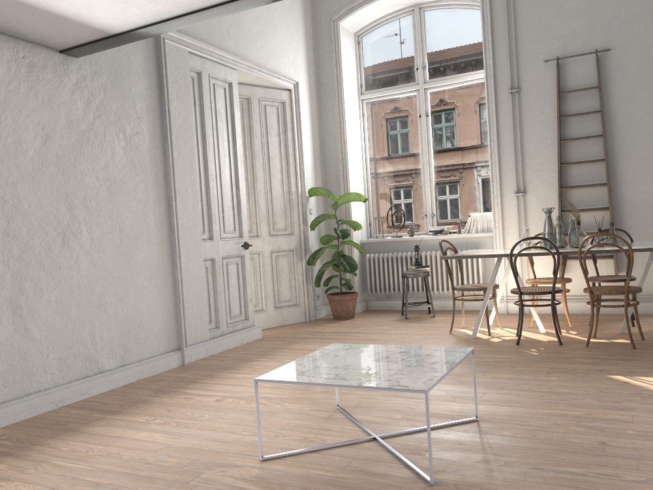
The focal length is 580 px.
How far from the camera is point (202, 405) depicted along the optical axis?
3.74m

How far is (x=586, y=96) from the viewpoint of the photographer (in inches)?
244

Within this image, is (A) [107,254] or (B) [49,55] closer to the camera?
(B) [49,55]

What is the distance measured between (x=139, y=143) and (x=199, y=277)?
132 cm

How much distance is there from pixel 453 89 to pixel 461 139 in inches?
25.1

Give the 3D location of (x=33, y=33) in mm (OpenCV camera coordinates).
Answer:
(-1880, -1357, 3737)

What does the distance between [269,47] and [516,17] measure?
110 inches

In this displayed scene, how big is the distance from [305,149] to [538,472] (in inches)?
213

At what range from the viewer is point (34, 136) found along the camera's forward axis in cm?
389

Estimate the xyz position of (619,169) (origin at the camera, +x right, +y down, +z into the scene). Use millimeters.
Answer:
(3079, -795, 6077)

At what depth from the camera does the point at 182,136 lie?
205 inches

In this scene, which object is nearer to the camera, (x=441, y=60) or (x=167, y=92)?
(x=167, y=92)

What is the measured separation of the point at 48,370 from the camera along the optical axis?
3.89m

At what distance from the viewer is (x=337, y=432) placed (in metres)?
3.05

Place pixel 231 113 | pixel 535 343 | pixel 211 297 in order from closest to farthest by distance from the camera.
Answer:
pixel 535 343 → pixel 211 297 → pixel 231 113

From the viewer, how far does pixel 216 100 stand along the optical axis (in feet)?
18.9

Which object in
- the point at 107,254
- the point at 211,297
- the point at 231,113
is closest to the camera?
the point at 107,254

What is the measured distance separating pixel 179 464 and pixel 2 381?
1.57m

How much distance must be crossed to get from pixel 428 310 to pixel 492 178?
1.75 metres

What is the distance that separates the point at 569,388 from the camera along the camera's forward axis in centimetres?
357

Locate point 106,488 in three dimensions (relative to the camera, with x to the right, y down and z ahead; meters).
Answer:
(-0.97, 1.07, 2.54)

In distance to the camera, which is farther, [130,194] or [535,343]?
[535,343]

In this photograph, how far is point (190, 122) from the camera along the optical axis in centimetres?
532
